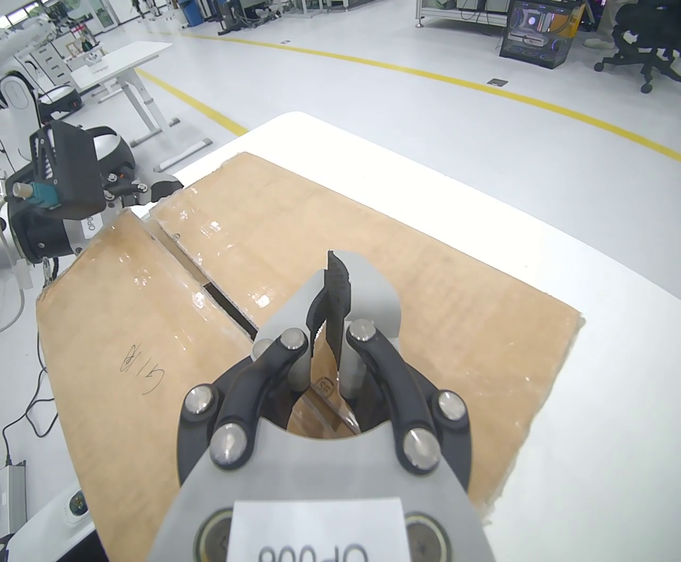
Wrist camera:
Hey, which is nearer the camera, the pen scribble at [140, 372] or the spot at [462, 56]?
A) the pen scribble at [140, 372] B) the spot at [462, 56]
A) the pen scribble at [140, 372]
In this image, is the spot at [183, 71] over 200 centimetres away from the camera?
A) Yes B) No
A) Yes
